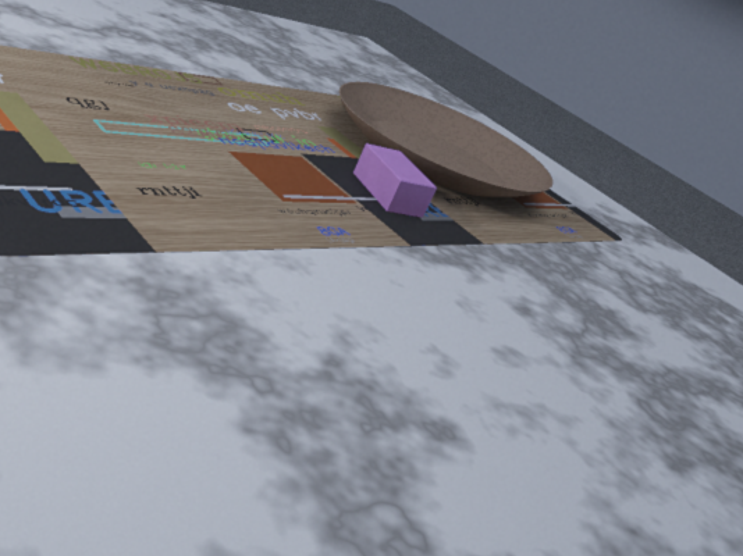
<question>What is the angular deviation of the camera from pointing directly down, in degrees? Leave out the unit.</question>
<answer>66</answer>
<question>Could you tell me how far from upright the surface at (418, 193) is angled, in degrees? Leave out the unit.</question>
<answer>0</answer>
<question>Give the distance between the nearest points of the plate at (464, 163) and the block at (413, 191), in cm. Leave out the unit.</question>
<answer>1.3</answer>
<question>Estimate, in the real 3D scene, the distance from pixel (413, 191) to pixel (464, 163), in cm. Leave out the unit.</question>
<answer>20.6</answer>
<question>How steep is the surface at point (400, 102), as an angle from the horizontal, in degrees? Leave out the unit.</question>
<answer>37</answer>
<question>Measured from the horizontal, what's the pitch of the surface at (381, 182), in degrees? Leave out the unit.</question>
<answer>90</answer>
